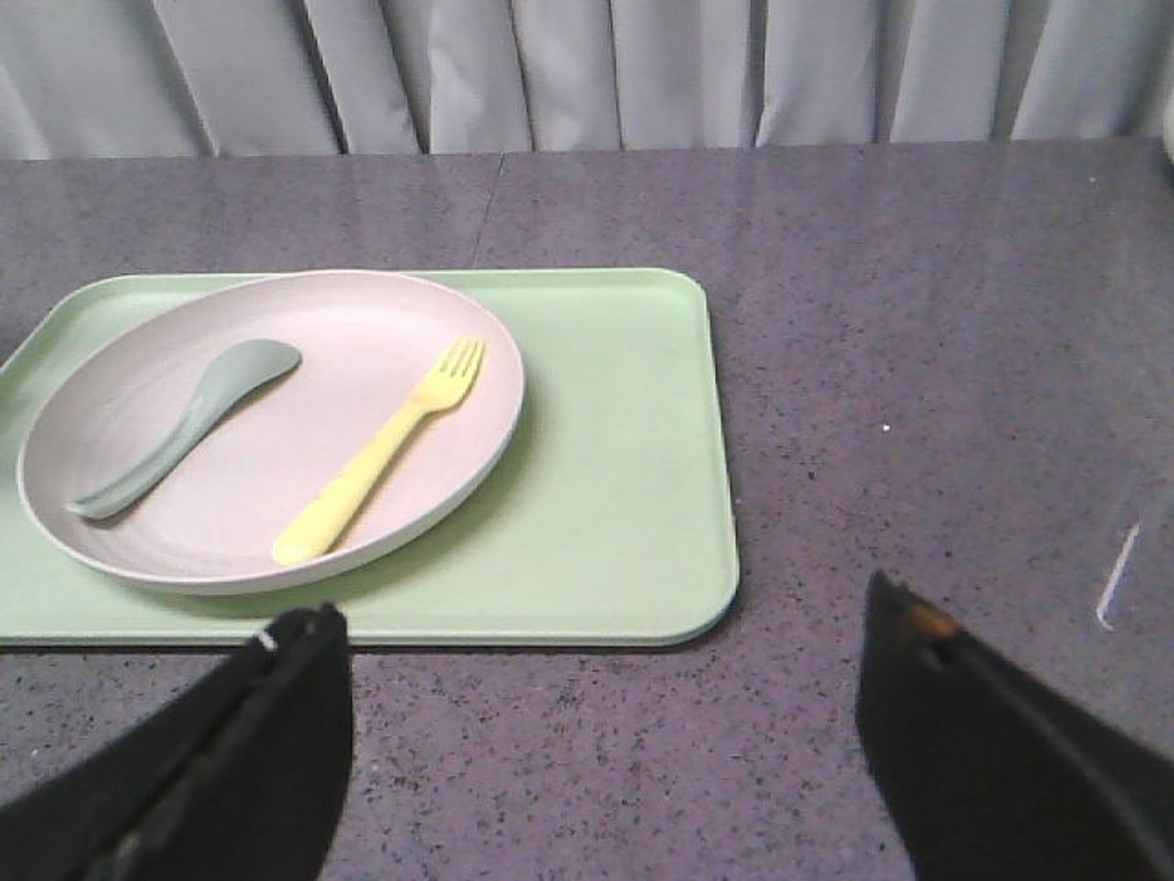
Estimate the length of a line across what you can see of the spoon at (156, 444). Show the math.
True size ≈ 13.5 cm
Opposite edges: (76, 513), (280, 341)
Size in pixels = √((280 − 76)² + (513 − 341)²) = 267 px
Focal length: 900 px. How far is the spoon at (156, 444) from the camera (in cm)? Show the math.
Distance = focal length × true size / size in pixels = 900 × 13.5 / 267 = 45.5 cm
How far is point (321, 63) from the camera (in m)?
0.671
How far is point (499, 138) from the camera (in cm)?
69.6
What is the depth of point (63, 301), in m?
0.535
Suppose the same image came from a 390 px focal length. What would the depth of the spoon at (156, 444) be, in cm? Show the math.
Distance = focal length × true size / size in pixels = 390 × 13.5 / 267 = 19.7 cm
